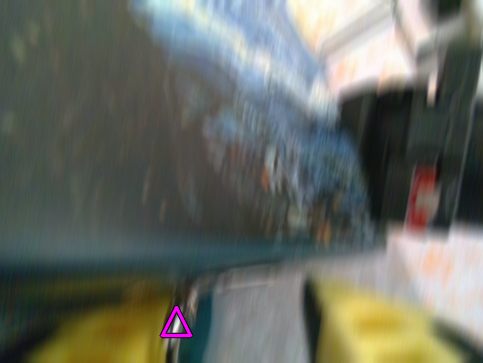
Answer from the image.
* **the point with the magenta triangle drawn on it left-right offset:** left 0.015 metres
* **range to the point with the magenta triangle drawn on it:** 0.069 metres
